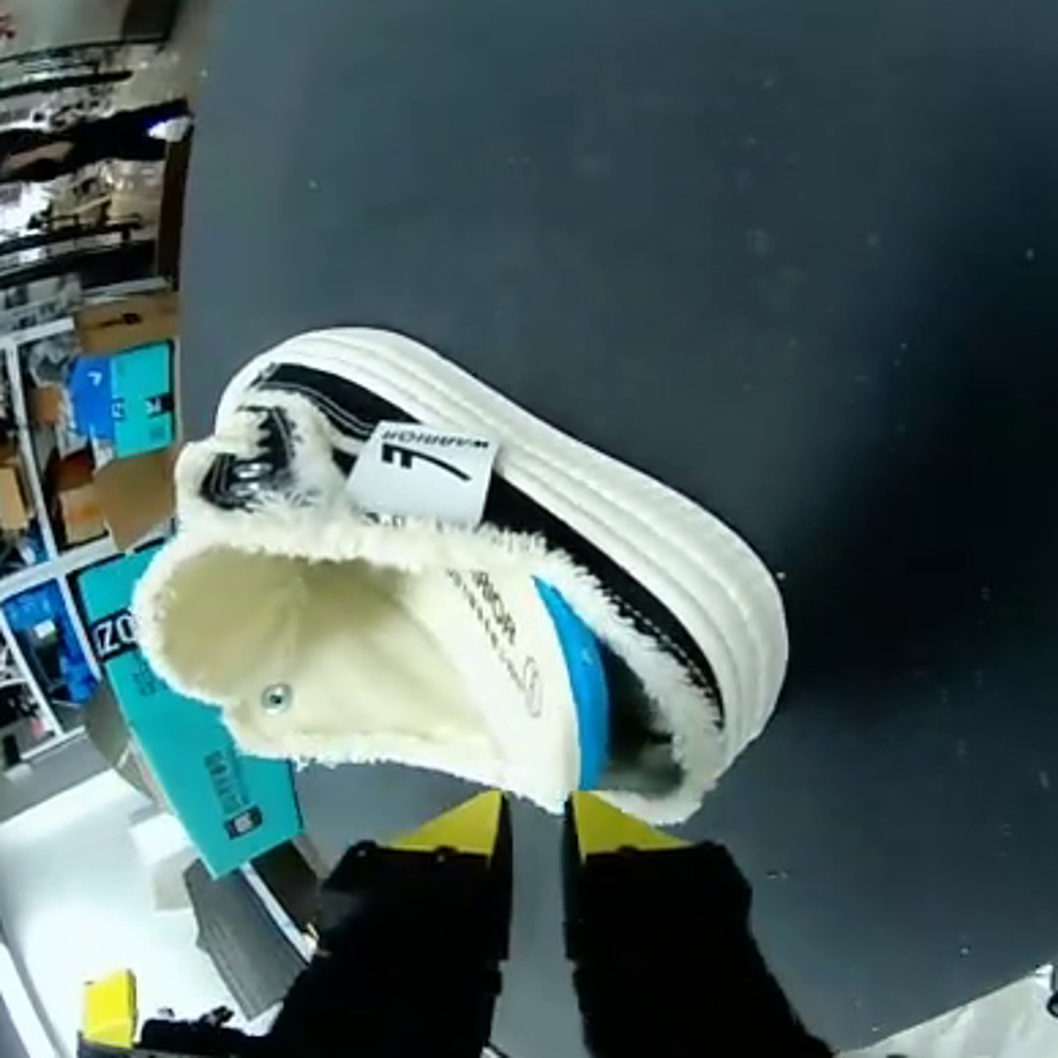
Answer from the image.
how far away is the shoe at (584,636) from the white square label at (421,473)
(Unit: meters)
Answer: Around 0.06 meters
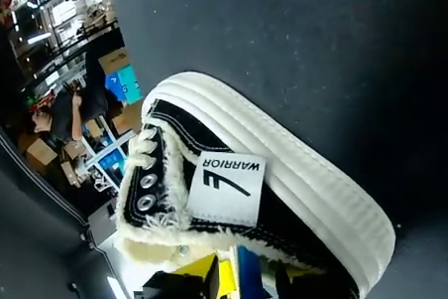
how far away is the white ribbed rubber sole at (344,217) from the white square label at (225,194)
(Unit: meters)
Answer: Around 0.06 meters
